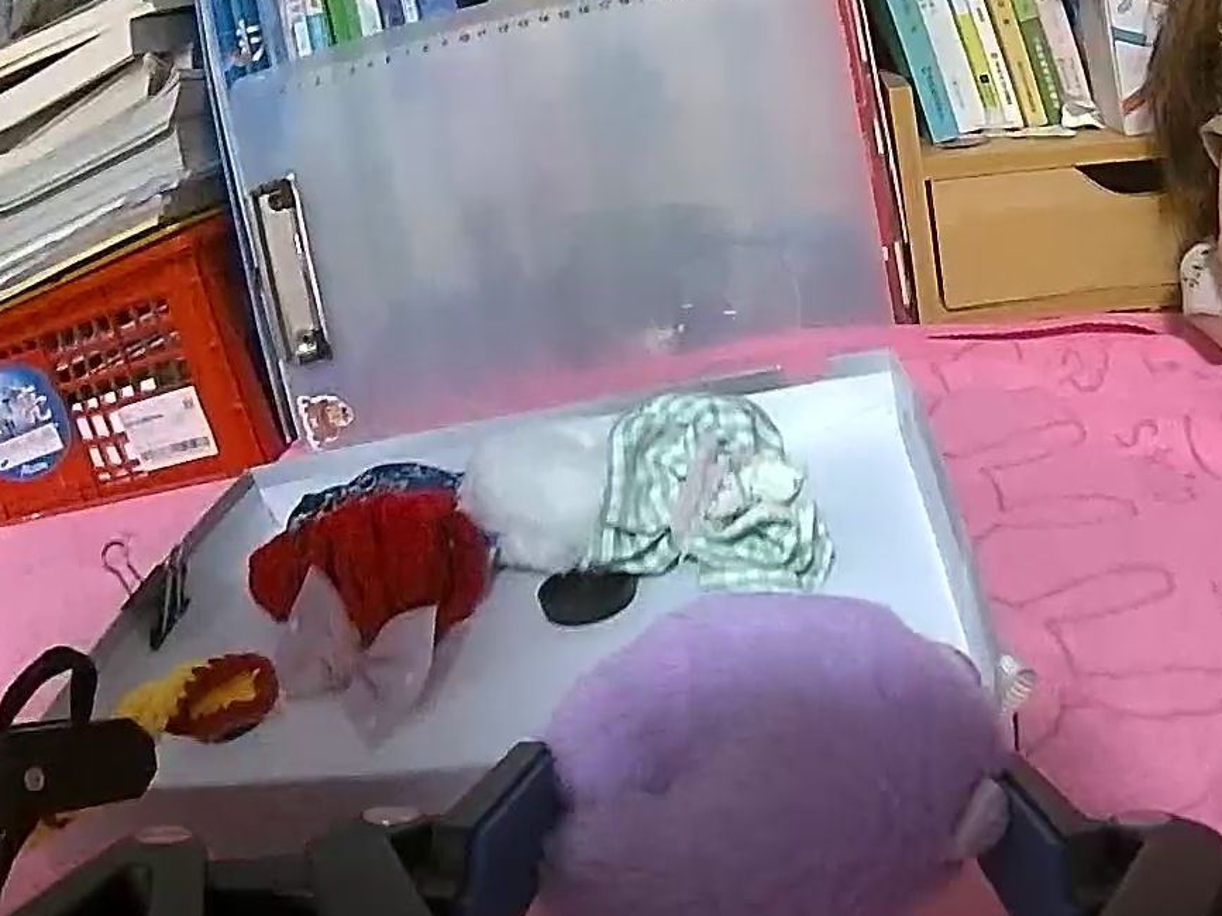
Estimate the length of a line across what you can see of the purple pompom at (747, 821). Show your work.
Real size ≈ 5.2 cm
Endpoints: (565, 817), (993, 828)
Apparent size = √((993 - 565)² + (828 - 817)²) = 428 px
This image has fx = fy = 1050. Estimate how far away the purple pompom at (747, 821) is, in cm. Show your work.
Depth = focal length · real size / apparent size = 1050 · 5.2 / 428 = 12.8 cm
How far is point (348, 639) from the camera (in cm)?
32.6
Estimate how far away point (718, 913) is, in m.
0.12
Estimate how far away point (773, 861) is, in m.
0.12
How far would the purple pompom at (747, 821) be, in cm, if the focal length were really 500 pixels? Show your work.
Depth = focal length · real size / apparent size = 500 · 5.2 / 428 = 6.1 cm
